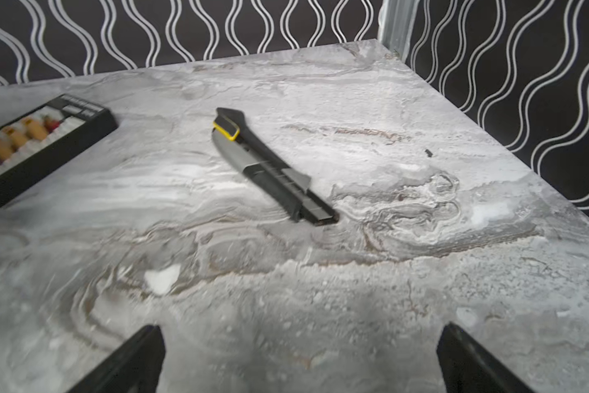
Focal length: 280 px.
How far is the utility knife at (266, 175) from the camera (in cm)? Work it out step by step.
Actual span ~ 2.9 cm
Endpoints: (257, 186), (282, 159)
Span in pixels = sqrt((282 - 257)**2 + (186 - 159)**2) = 37 px
Distance from the camera = focal length * actual span / span in pixels = 280 * 2.9 / 37 = 21.9 cm
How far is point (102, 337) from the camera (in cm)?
14.8
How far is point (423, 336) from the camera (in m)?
0.147
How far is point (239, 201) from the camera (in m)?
0.212
